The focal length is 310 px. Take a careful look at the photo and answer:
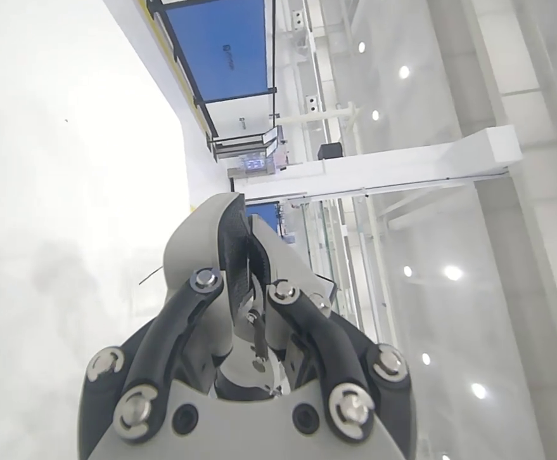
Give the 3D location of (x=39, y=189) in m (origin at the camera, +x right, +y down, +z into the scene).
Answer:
(-0.208, -0.035, 0.224)

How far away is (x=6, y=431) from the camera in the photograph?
6.88 inches

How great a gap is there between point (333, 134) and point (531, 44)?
8.526 feet

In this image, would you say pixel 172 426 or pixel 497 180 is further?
pixel 497 180

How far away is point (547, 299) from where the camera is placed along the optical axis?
274.5cm

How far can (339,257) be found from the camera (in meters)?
5.088

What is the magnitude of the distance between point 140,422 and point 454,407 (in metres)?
4.807

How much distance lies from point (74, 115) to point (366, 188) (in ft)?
10.783

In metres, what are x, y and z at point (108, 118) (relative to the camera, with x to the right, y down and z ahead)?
(-0.223, -0.147, 0.345)

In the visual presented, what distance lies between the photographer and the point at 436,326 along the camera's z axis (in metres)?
3.995

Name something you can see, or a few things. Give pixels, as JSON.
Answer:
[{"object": "zip tie", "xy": [149, 276]}]

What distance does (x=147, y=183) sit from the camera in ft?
1.499

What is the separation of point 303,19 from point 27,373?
5.594 meters

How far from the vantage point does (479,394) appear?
11.305ft

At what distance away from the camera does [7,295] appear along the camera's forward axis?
18.7cm

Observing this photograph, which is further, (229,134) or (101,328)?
(229,134)

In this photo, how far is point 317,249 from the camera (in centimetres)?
500.9

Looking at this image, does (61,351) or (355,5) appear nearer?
(61,351)
